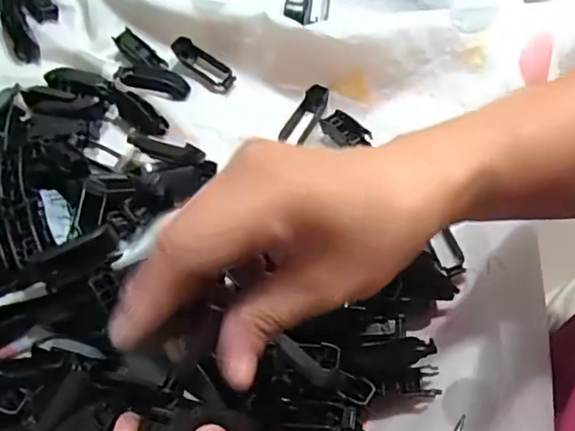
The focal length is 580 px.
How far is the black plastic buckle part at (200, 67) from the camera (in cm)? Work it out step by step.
Opposite edges: (171, 44), (232, 87)
True size: about 5.8 cm
Size in pixels = sqrt((232 - 171)^2 + (87 - 44)^2) = 75 px
Depth = focal length * true size / size in pixels = 580 * 5.8 / 75 = 44.9 cm
